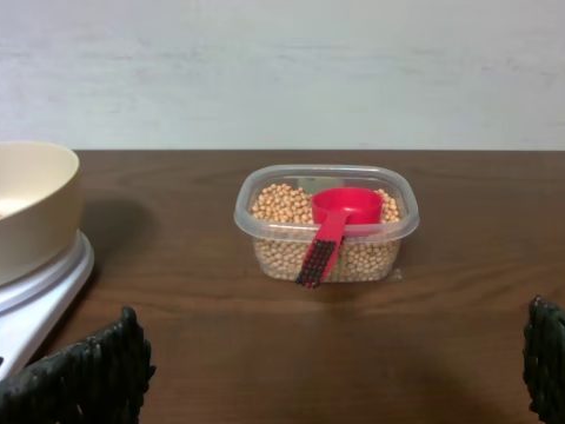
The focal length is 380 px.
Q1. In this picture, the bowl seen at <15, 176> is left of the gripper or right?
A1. left

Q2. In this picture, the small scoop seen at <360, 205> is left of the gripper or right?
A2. right

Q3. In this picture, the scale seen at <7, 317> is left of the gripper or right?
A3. left

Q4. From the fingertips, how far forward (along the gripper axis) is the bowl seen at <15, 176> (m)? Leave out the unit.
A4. 0.263

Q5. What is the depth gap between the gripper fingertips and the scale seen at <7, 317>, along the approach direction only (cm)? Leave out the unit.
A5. 14.5

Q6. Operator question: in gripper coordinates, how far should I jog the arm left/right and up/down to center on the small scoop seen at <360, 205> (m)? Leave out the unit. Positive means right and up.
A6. 0.030, -0.077

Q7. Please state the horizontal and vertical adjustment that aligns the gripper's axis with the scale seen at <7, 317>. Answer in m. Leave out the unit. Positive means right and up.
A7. -0.234, -0.115

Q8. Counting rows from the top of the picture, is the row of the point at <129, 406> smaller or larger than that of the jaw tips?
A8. larger

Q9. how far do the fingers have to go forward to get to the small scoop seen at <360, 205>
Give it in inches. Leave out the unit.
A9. 10.4

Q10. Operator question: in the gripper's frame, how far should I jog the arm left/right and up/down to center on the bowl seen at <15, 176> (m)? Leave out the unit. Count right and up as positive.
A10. -0.295, -0.047

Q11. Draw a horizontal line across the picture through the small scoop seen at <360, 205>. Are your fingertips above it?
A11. no

